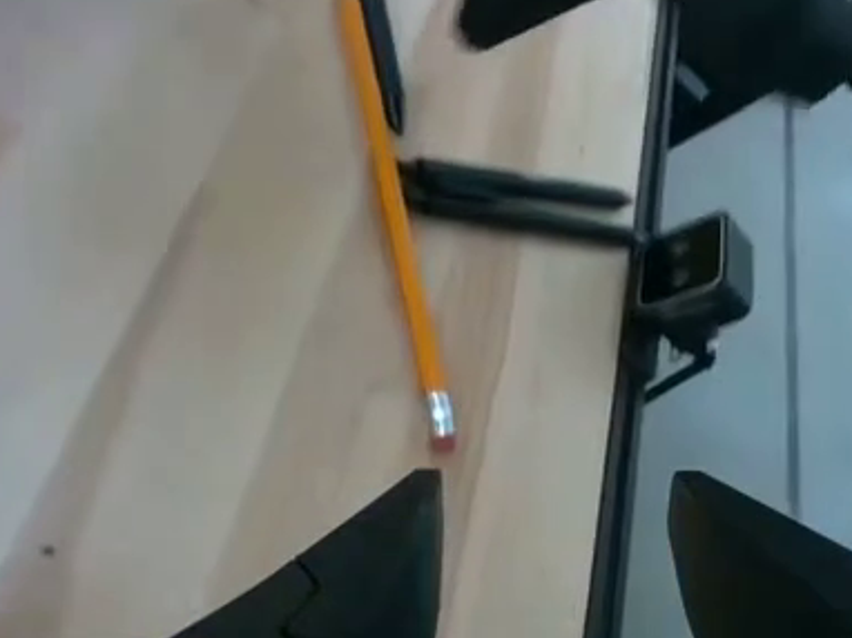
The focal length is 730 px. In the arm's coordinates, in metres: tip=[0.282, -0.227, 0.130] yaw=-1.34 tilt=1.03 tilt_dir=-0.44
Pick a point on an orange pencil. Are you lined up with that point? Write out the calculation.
Orange pencil: pixel (351, 14)
Where the gripper would land if lowered vertically: (198, 571)
Gap right in the picture: about 0.022 m
Gap up in the picture: about 0.210 m
Picture right, in the arm's axes = (cos(yaw), sin(yaw)) = (cos(-1.34), sin(-1.34)) = (0.229, -0.973)
Picture up, in the arm's axes = (-sin(yaw), cos(yaw)) = (0.973, 0.229)
Move = gap right * picture right + gap up * picture up = 0.022 * (0.229, -0.973) + 0.210 * (0.973, 0.229) = (0.209, 0.027) m
Goal = tip + move = (0.282, -0.227) + (0.209, 0.027) = (0.491, -0.200) m
Length of the move = sqrt(0.209^2 + 0.027^2) = 0.211 m
Lined up (within 0.02 m)? 0.211 >= 0.02, so no
